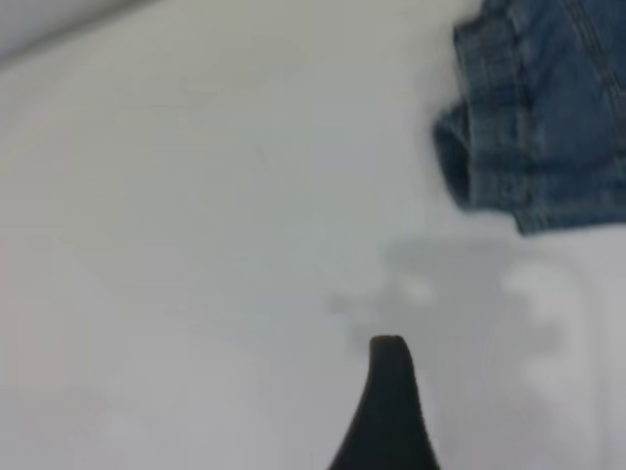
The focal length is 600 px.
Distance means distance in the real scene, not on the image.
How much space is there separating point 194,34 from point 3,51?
0.179 metres

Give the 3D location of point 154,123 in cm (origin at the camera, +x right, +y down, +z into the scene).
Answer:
(-14.6, -10.5, 53.3)

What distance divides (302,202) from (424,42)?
16.9 centimetres

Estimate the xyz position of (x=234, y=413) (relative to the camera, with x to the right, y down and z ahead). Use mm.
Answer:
(-68, 137, 480)

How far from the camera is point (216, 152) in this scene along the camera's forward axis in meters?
0.520

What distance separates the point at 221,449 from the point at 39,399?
6.31 inches

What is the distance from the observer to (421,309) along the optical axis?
18.46 inches

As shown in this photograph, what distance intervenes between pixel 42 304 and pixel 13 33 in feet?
0.808

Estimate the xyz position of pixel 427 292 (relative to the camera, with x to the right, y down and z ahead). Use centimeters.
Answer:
(8.5, 3.9, 46.9)

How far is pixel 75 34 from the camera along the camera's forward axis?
0.554 metres

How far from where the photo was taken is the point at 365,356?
47.2 centimetres

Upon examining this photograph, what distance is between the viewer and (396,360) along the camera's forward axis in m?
0.112

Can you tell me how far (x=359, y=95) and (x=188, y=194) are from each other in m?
0.169

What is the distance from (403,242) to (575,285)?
0.130 meters

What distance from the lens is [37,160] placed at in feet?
1.773

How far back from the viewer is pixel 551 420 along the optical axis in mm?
441

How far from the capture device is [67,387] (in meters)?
0.501

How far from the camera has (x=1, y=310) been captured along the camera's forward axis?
0.519 m
